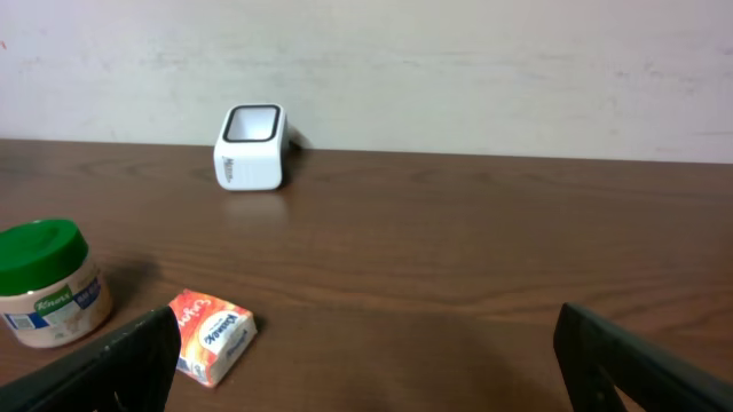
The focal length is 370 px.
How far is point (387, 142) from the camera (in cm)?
60.3
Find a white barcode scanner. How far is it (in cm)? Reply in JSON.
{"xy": [250, 148], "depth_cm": 47.7}
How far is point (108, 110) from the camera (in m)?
0.64
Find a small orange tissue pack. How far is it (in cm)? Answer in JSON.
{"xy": [218, 327], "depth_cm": 27.3}
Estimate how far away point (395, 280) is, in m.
0.35
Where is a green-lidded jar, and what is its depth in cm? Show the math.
Pixel: (54, 292)
Opposite edges: (20, 226), (71, 340)
Apparent span = √((71 − 20)² + (340 − 226)²) = 125 px
Physical span ≈ 9.8 cm
Distance from the camera = focal length × physical span / apparent span = 370 × 9.8 / 125 = 29.0 cm
